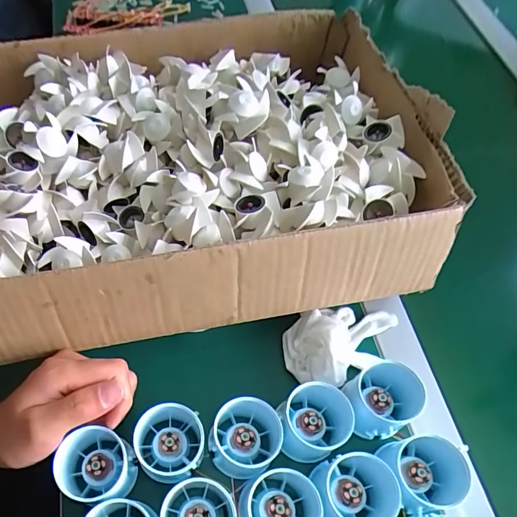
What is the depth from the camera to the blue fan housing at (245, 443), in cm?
32.8
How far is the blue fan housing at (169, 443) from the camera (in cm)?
32.4
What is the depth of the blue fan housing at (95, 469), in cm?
31.8
